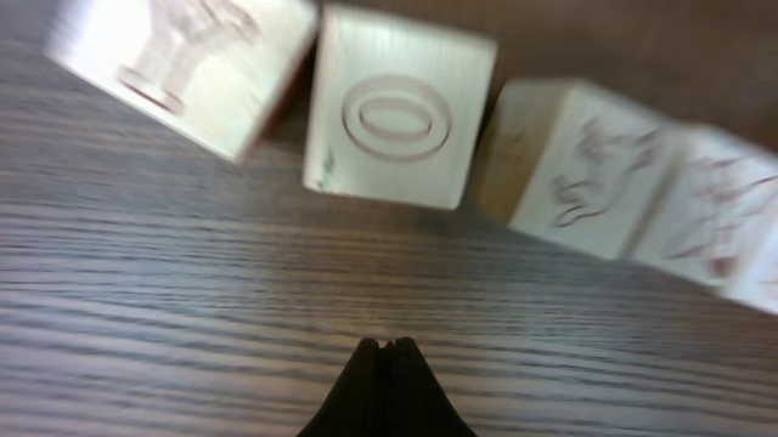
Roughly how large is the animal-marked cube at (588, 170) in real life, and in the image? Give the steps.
Physical size ≈ 3.8 cm
Edge pixels: (487, 131), (653, 195)
Size in pixels = √((653 − 487)² + (195 − 131)²) = 178 px
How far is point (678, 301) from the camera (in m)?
0.13
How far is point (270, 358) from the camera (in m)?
0.12
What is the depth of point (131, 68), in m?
0.06
